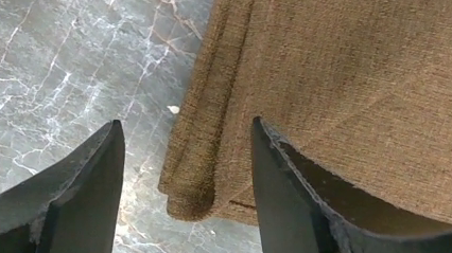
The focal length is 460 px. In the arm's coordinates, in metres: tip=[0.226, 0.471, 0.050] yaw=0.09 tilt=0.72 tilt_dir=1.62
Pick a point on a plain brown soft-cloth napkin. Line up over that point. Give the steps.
Plain brown soft-cloth napkin: at (423, 36)
Spot straight below the gripper: (184, 106)
Error right in the picture ≈ 0.092 m
Error up in the picture ≈ 0.028 m
Picture right, in the arm's axes = (cos(yaw), sin(yaw)) = (cos(0.09), sin(0.09)) = (0.996, 0.090)
Picture up, in the arm's axes = (-sin(yaw), cos(yaw)) = (-0.090, 0.996)
Move = error right * picture right + error up * picture up = 0.092 * (0.996, 0.090) + 0.028 * (-0.090, 0.996) = (0.089, 0.036) m
Target = tip + move = (0.226, 0.471) + (0.089, 0.036) = (0.315, 0.507) m
Distance to move = sqrt(0.089^2 + 0.036^2) = 0.096 m
Lined up before moving (within 0.02 m)? 0.096 >= 0.02, so no
